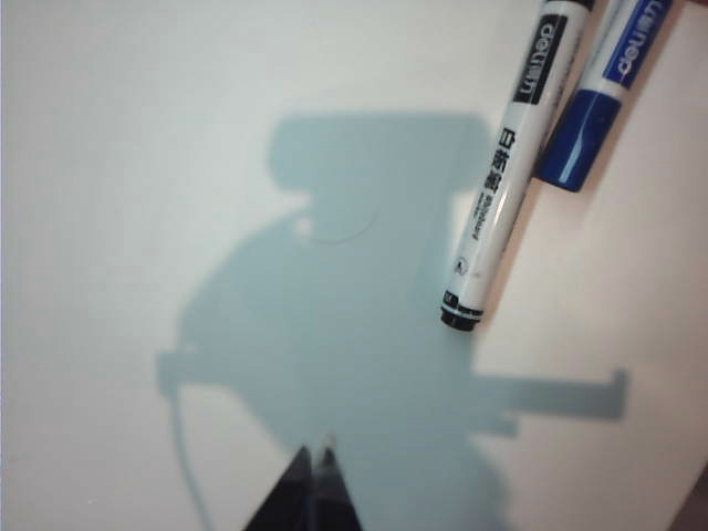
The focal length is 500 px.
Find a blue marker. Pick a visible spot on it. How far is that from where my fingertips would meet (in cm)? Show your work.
Where the fingertips would meet: at (314, 468), depth ≈ 9.5 cm
Blue marker: at (635, 21), depth ≈ 15.6 cm
Forward = object depth - fingertip depth = 15.6 - 9.5 = 6.1 cm
Right of the fingertips ≈ 9.4 cm
Down from the fingertips ≈ -11.4 cm
Straight-line distance = sqrt(forward^2 + right^2 + down^2) = sqrt(6.1^2 + 9.4^2 + (-11.4)^2) = 16.0 cm
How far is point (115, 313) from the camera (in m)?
0.227
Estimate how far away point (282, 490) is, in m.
0.083
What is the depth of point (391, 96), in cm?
18.7
